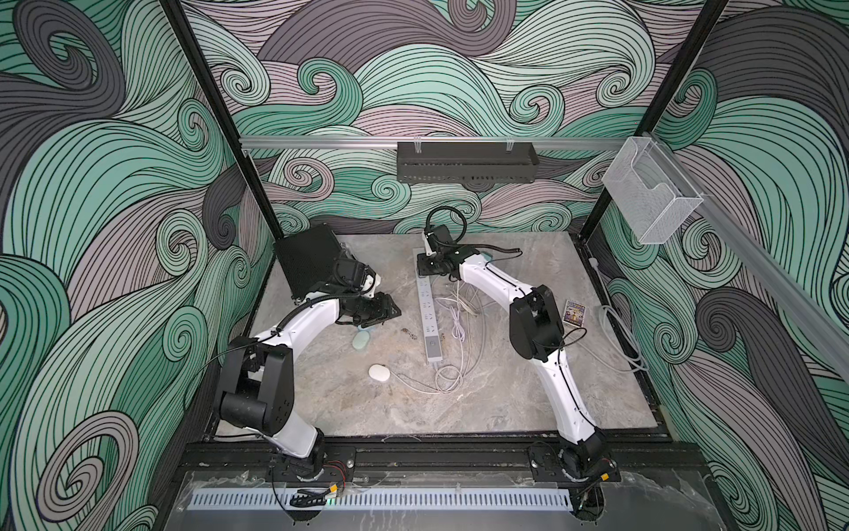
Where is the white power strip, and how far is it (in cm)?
(433, 337), 93.4 cm
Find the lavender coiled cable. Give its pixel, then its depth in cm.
(458, 331), 95.2 cm
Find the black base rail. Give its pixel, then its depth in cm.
(598, 463), 68.5 cm
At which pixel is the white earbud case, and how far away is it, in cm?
(379, 372), 87.6 cm
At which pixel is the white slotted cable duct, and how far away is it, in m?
(201, 501), 0.707 m
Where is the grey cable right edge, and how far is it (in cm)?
(621, 346), 96.2 cm
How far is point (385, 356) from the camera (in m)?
0.924
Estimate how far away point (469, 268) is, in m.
0.734
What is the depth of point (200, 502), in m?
0.707
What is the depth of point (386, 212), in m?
1.187
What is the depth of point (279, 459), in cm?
74.9
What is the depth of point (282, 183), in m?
1.104
